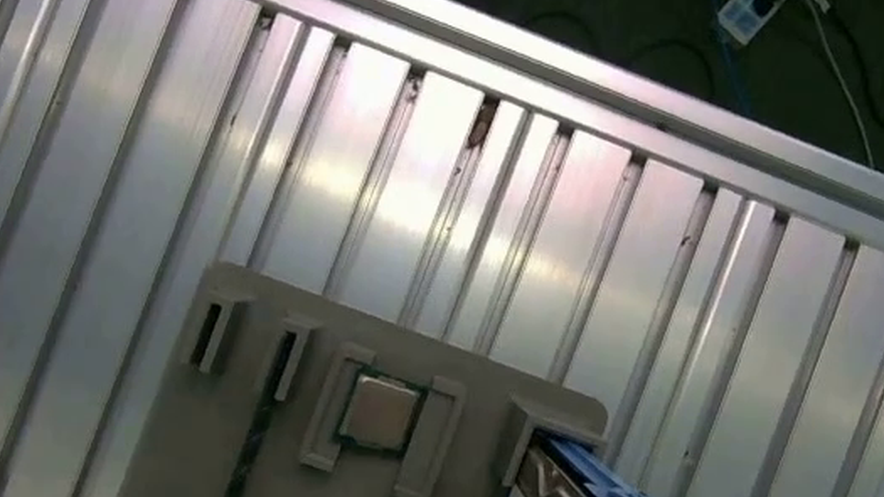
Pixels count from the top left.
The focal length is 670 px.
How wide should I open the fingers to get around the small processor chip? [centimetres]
3.0 cm

